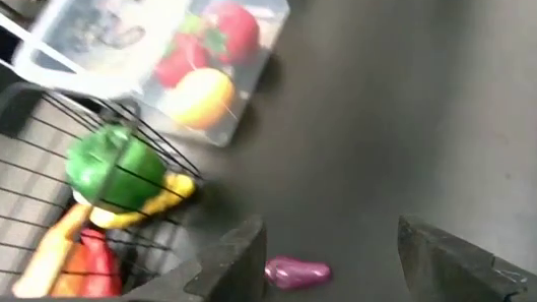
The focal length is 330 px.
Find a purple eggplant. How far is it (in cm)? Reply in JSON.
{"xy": [292, 274], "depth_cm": 27.6}
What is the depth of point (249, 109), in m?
0.39
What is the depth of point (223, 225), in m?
0.34
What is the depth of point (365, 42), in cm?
36.3
